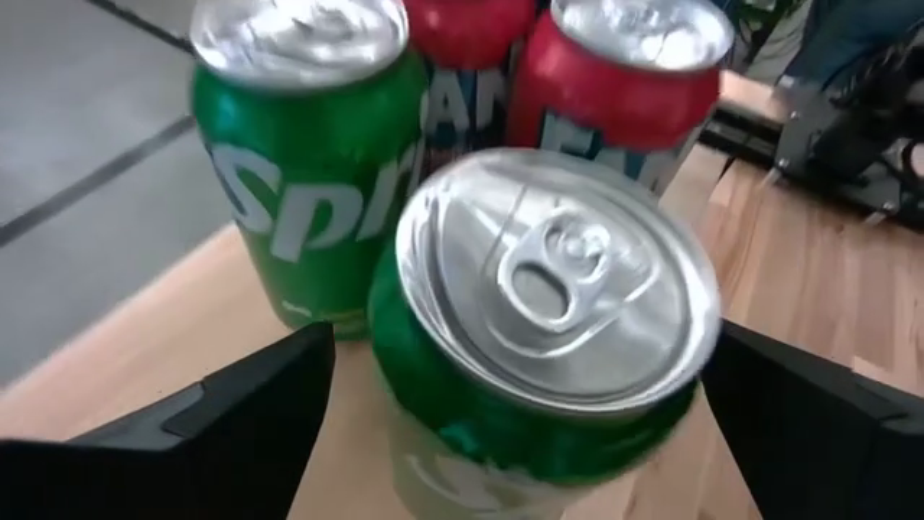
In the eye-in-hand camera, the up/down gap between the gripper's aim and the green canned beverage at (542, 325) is 0.7 in up.
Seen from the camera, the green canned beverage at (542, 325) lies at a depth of 3.1 in.
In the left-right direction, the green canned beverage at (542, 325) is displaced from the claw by 0.1 in right.
